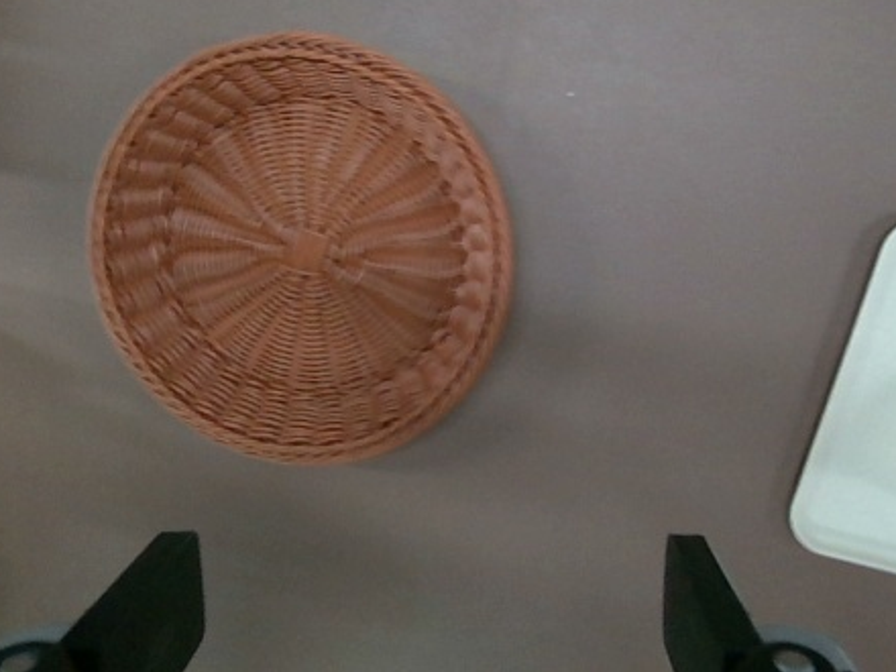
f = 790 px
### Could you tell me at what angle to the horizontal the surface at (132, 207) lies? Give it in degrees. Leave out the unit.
58

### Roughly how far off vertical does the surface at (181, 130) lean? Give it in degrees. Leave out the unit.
31

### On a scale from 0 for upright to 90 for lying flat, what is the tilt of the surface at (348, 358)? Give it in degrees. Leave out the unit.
89

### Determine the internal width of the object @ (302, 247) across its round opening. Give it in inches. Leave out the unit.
11

